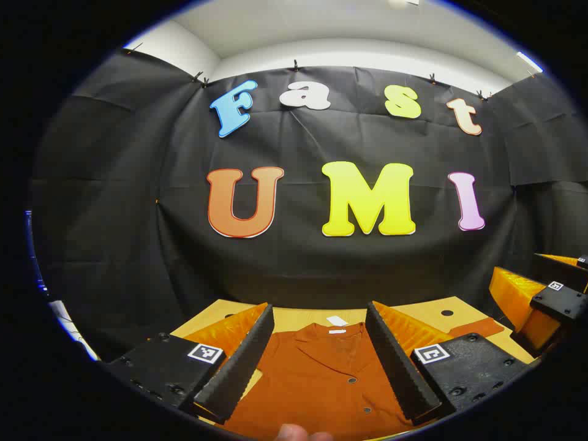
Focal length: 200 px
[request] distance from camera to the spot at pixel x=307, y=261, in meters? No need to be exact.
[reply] ~0.66 meters
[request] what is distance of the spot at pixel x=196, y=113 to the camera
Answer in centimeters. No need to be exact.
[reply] ~73 centimeters
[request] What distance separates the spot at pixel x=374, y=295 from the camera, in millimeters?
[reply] ~643 millimeters
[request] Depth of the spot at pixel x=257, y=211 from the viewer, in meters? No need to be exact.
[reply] ~0.69 meters
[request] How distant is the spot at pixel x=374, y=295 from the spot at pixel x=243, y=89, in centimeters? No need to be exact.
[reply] ~119 centimeters
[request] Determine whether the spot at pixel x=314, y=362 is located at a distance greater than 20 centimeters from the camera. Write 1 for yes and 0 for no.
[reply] 1
